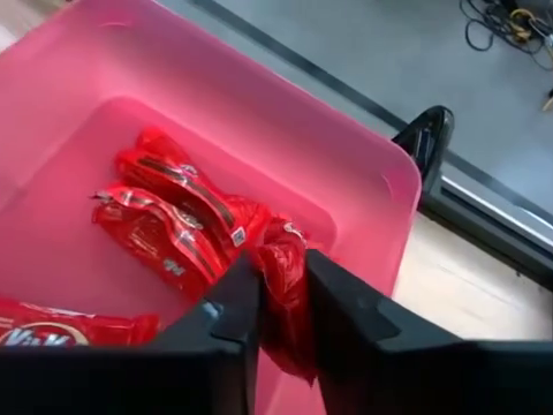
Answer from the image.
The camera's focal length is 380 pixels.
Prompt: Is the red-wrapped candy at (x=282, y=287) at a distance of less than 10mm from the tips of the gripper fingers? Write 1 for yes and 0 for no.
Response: 0

